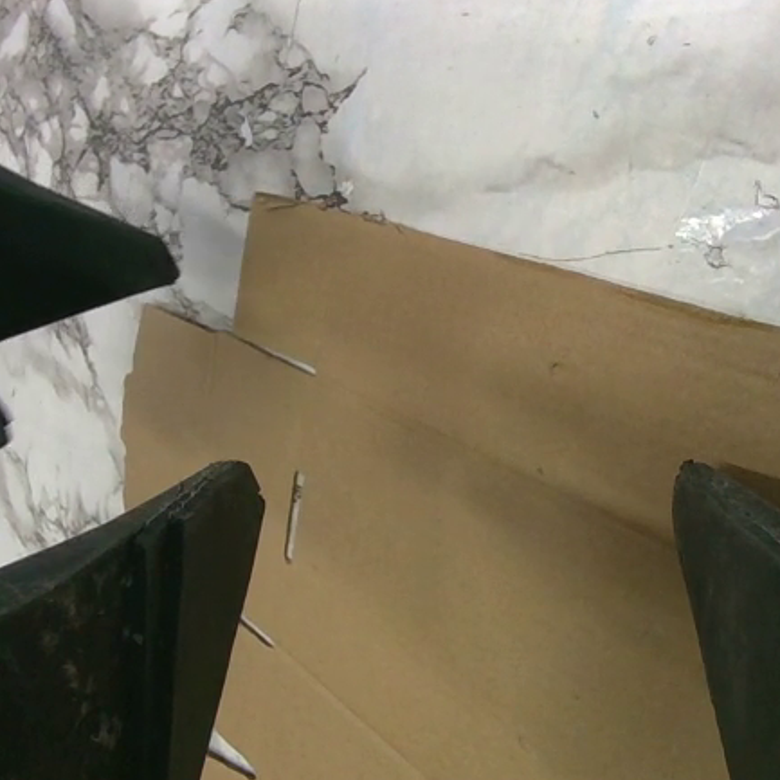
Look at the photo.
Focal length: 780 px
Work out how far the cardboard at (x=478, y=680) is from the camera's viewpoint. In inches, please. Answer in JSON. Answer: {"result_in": 7.5}
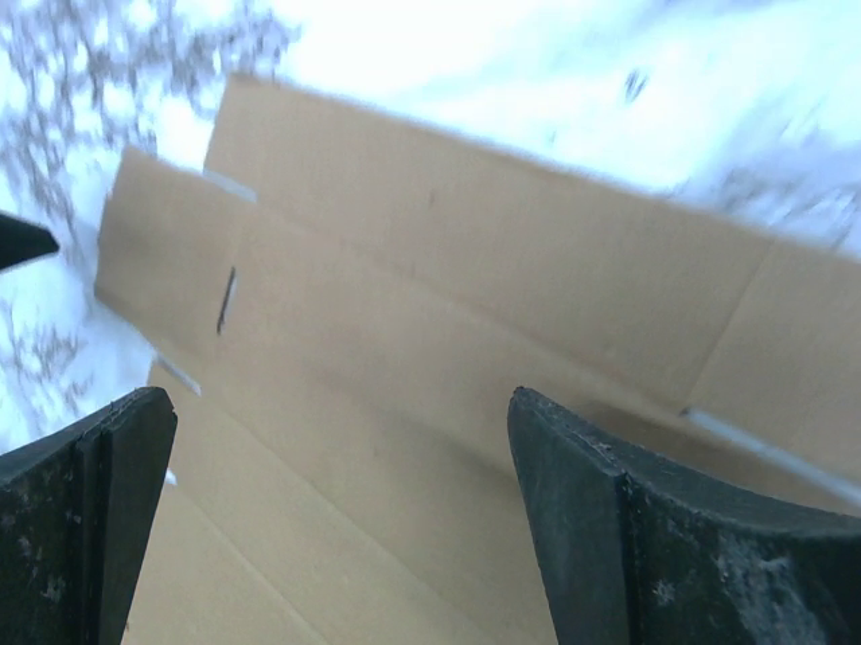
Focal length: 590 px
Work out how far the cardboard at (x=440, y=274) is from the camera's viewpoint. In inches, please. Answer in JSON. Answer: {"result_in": 7.7}
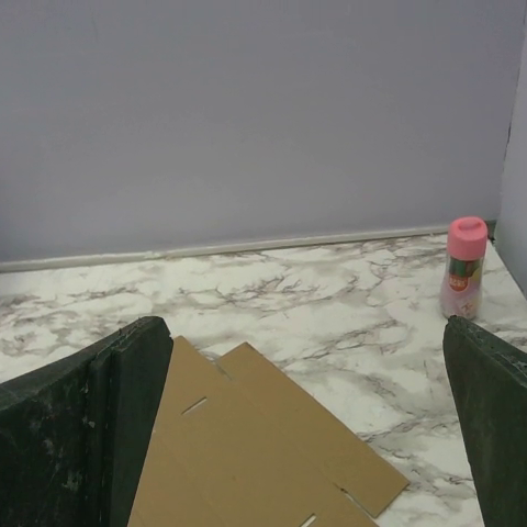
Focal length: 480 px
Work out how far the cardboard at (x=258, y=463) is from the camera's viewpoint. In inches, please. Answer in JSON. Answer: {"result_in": 17.6}
